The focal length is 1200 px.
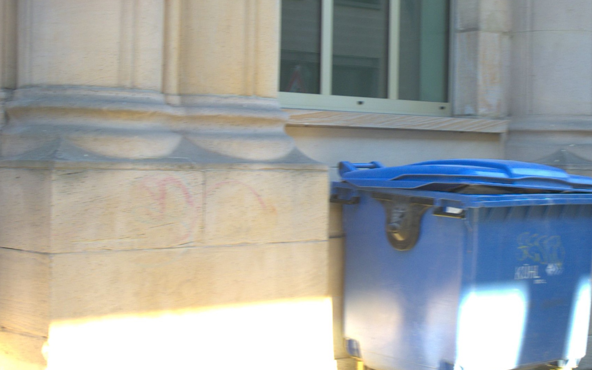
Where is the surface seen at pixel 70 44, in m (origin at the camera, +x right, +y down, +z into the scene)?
(-0.98, -0.61, 5.20)

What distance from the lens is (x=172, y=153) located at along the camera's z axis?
5410mm

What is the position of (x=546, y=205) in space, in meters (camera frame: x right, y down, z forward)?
(1.33, 0.11, 6.37)

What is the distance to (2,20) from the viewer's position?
17.7ft

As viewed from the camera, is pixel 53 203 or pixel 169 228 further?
pixel 169 228

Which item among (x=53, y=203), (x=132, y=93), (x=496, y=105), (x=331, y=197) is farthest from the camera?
(x=496, y=105)

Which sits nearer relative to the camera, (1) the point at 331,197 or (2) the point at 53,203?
(2) the point at 53,203

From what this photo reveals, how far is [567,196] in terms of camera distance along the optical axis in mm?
6263

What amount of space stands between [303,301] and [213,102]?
3.48ft

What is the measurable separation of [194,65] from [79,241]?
1133mm

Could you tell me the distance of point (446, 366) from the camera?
239 inches

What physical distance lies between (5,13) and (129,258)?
1256 millimetres

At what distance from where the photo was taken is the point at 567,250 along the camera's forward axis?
20.8 feet

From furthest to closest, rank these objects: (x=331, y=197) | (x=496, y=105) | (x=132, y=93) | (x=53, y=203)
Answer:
(x=496, y=105), (x=331, y=197), (x=132, y=93), (x=53, y=203)

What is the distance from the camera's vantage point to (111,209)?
5.11m

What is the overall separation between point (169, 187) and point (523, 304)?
6.54 ft

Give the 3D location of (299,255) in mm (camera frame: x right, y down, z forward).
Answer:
(18, 344, 5850)

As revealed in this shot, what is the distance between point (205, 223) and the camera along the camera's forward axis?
5.44 m

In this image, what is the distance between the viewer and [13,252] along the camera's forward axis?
17.1ft

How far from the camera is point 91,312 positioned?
5.06 meters

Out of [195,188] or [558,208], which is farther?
[558,208]

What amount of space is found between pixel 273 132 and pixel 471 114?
2411 millimetres

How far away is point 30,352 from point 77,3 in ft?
4.92
